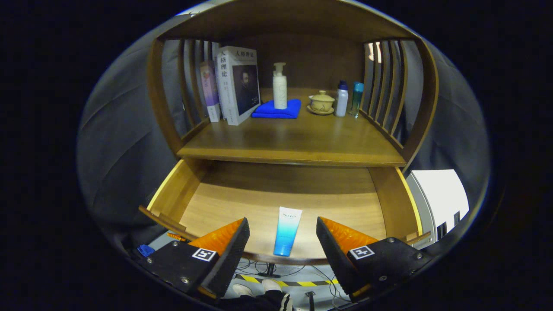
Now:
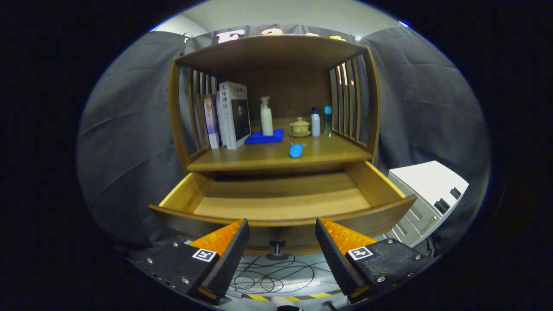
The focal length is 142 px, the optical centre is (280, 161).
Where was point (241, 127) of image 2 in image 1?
[247, 96]
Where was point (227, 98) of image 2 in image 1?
[227, 65]
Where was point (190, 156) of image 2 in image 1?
[181, 138]
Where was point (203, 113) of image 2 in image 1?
[199, 83]
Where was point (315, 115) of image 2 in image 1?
[343, 92]
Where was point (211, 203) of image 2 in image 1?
[208, 192]
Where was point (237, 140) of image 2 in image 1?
[241, 114]
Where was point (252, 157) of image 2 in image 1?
[257, 143]
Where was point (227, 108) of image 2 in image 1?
[227, 77]
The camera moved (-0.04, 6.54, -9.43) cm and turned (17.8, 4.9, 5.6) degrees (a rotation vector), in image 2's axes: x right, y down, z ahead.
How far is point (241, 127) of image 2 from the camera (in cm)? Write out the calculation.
Same point in image 1: (247, 96)
Lens distortion: too large to triangulate
Estimated depth ≈ 50.0 cm
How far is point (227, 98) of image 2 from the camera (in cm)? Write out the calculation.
Same point in image 1: (227, 65)
Lens distortion: too large to triangulate
Estimated depth ≈ 39.4 cm
